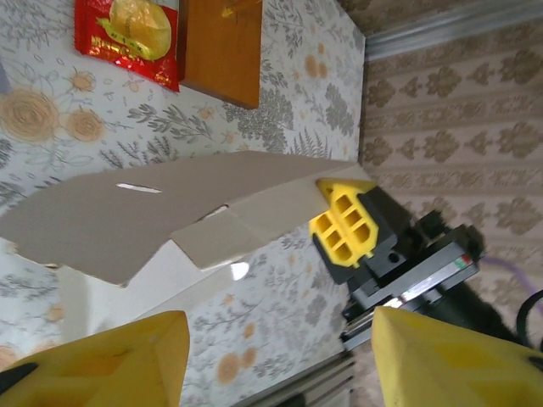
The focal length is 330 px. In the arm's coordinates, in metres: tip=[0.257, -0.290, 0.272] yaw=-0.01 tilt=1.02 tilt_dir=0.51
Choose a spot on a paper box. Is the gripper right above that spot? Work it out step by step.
Paper box: at (146, 241)
Where the gripper would land: (1, 252)
Error right in the image ≈ 0.003 m
Error up in the image ≈ 0.020 m
Image right, in the arm's axes = (cos(yaw), sin(yaw)) = (cos(-0.01), sin(-0.01)) = (1.000, -0.010)
Image up, in the arm's axes = (-sin(yaw), cos(yaw)) = (0.010, 1.000)
Move = error right · image right + error up · image up = 0.003 · (1.000, -0.010) + 0.020 · (0.010, 1.000) = (0.003, 0.020) m
Target = tip + move = (0.257, -0.290) + (0.003, 0.020) = (0.260, -0.270) m
Length of the move = √(0.003² + 0.020²) = 0.02022 m
Lined up (within 0.02 m)? 0.02022 ≥ 0.02, so no
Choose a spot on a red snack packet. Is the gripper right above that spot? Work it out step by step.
Red snack packet: at (131, 34)
Where the gripper would land: (1, 252)
Error right in the image ≈ 0.094 m
Error up in the image ≈ 0.193 m
Image right, in the arm's axes = (cos(yaw), sin(yaw)) = (cos(-0.01), sin(-0.01)) = (1.000, -0.010)
Image up, in the arm's axes = (-sin(yaw), cos(yaw)) = (0.010, 1.000)
Move = error right · image right + error up · image up = 0.094 · (1.000, -0.010) + 0.193 · (0.010, 1.000) = (0.096, 0.192) m
Target = tip + move = (0.257, -0.290) + (0.096, 0.192) = (0.353, -0.098) m
Length of the move = √(0.096² + 0.192²) = 0.215 m
Lined up (within 0.02 m)? 0.215 ≥ 0.02, so no
